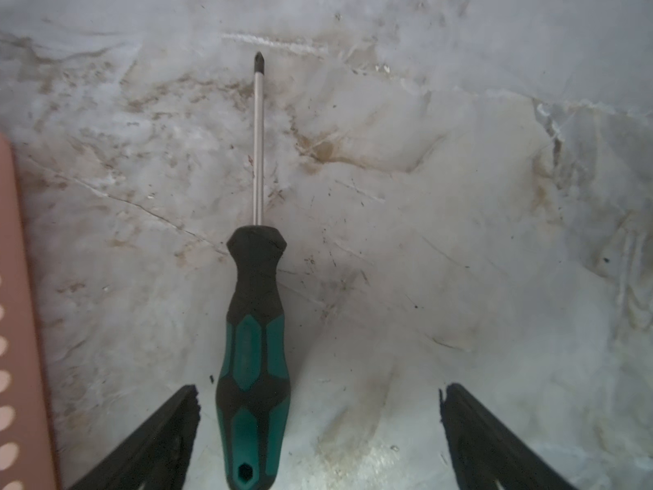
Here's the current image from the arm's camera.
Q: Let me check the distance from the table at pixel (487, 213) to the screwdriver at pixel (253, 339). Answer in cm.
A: approx 13.7 centimetres
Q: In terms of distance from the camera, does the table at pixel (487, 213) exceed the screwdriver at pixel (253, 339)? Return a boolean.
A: True
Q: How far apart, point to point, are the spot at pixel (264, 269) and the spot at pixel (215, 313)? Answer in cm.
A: It's about 4.3 centimetres.
